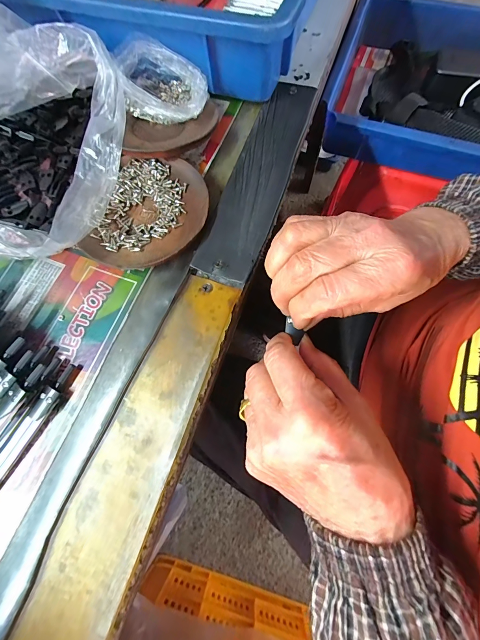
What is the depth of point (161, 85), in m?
0.263
